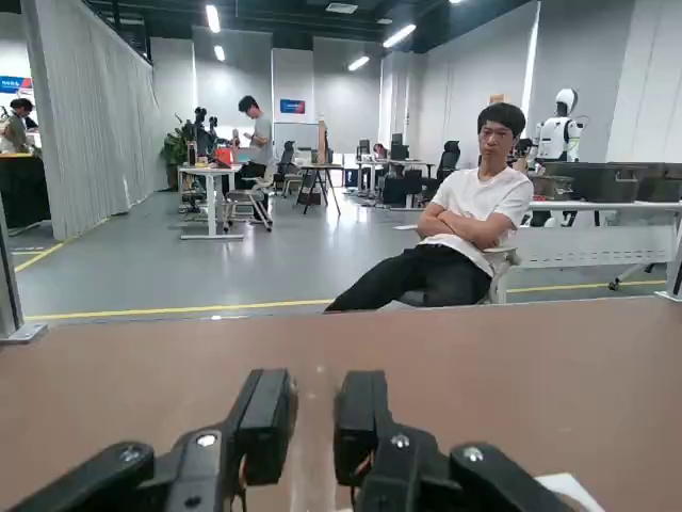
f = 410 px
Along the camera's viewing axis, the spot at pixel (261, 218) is 482.6cm out.
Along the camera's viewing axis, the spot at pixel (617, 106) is 429.0cm out.
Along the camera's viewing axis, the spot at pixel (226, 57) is 636.7cm out.
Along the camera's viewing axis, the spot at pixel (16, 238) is 409.6cm out.
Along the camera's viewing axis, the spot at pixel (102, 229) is 462.2cm out.
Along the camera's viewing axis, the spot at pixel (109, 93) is 507.4cm out.
